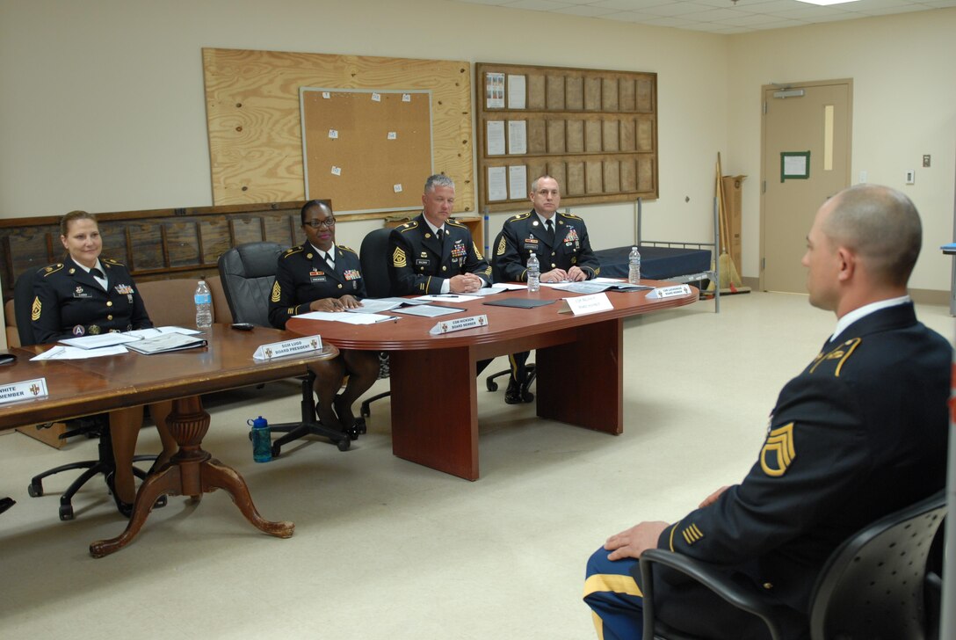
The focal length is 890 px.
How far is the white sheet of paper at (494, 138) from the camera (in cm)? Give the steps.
Opposite edges: (495, 120), (495, 155)
Real size ≈ 29.8 cm
Apparent size = 155 − 120 = 35 px
Distance = focal length × real size / apparent size = 890 × 29.8 / 35 = 757.8 cm
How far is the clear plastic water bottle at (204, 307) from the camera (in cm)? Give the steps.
Opposite edges: (201, 280), (204, 329)
Real size ≈ 24.0 cm
Apparent size = √((204 − 201)² + (329 − 280)²) = 49 px
Distance = focal length × real size / apparent size = 890 × 24.0 / 49 = 435.9 cm
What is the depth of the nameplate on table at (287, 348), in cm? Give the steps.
Opposite edges: (252, 355), (321, 342)
Real size ≈ 24.3 cm
Apparent size = √((321 − 252)² + (355 − 342)²) = 70 px
Distance = focal length × real size / apparent size = 890 × 24.3 / 70 = 309.0 cm
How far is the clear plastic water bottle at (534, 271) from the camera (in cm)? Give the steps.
Opposite edges: (532, 251), (532, 292)
Real size ≈ 21.5 cm
Apparent size = 292 − 251 = 41 px
Distance = focal length × real size / apparent size = 890 × 21.5 / 41 = 466.7 cm
